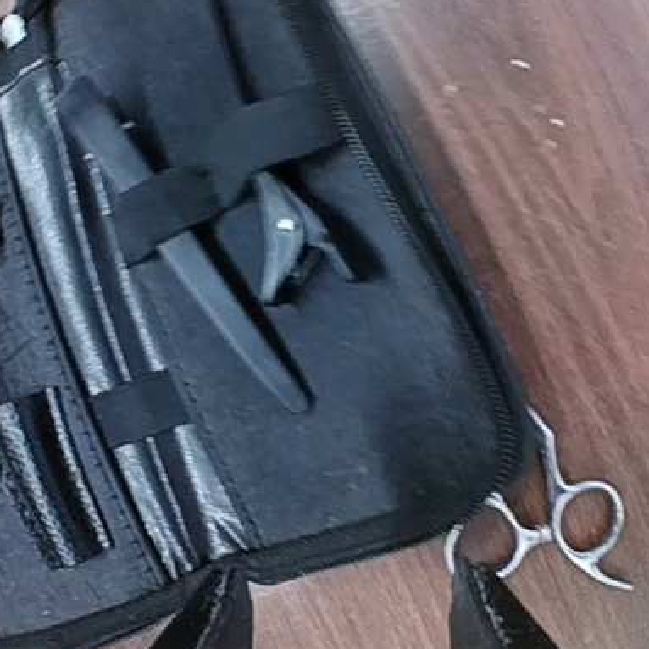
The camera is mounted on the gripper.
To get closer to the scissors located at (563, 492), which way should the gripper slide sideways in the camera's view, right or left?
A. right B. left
A
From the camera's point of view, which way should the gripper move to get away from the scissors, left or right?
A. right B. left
B
